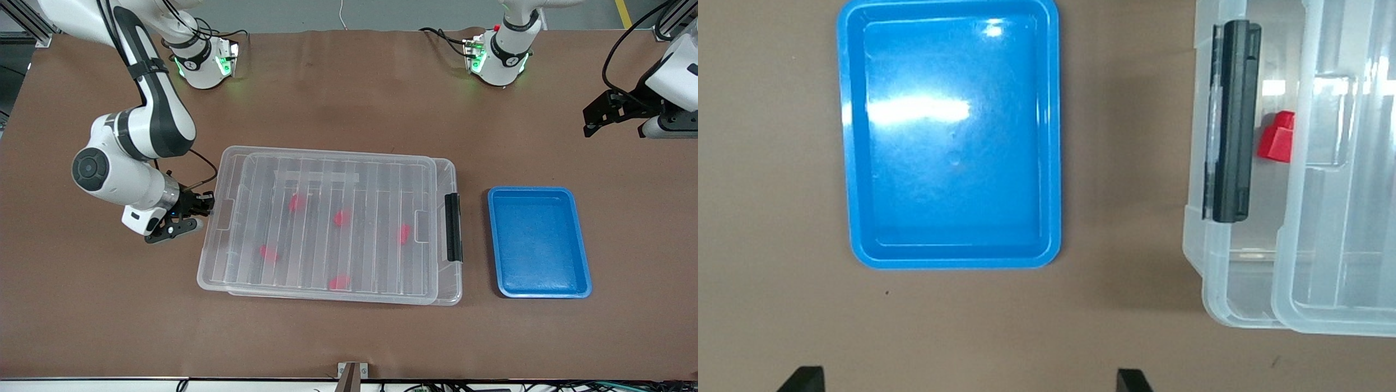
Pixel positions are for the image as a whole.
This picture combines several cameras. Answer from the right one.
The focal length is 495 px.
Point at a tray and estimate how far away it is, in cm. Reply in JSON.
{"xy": [951, 130], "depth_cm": 62.2}
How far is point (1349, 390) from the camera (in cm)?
64.3
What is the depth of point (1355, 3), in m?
0.571
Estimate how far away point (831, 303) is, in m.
0.666
